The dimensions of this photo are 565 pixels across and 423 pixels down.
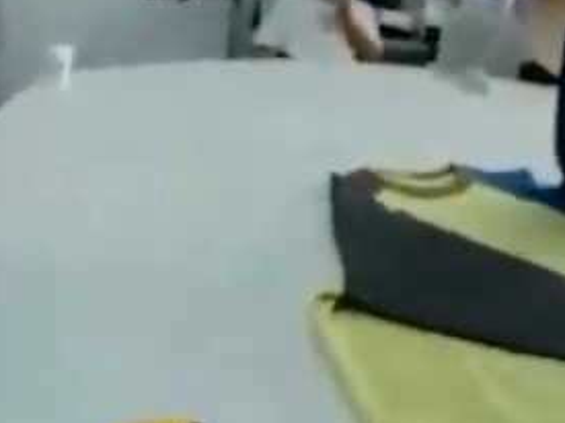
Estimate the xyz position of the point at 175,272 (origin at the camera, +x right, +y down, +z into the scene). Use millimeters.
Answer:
(-83, 43, 326)

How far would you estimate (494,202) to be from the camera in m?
0.434

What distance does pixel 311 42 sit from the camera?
1.762 metres

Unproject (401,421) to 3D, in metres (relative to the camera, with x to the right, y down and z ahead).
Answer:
(0.058, 0.112, 0.207)

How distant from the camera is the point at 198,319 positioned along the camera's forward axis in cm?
28.2

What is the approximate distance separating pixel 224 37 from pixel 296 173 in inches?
95.79

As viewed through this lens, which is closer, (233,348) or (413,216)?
(233,348)

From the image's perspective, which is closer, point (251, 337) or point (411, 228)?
point (251, 337)

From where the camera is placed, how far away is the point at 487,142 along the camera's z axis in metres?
0.631

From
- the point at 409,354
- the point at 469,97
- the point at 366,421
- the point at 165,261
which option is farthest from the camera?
the point at 469,97

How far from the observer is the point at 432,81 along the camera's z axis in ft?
3.333

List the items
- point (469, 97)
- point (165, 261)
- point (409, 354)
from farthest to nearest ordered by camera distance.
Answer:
point (469, 97)
point (165, 261)
point (409, 354)

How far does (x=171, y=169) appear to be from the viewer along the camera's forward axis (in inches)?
19.11

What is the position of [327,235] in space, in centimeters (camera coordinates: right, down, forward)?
(3.9, 2.0, 37.3)

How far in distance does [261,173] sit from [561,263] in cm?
32.0

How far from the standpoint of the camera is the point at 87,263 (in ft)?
1.088

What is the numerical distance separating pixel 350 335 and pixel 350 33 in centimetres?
173.2

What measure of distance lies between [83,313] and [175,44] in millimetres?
2628

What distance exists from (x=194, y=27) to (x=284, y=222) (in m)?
2.548

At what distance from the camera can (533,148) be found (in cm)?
62.7

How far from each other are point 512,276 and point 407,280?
0.094 m

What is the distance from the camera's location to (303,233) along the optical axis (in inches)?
14.76

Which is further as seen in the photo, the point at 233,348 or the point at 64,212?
the point at 64,212
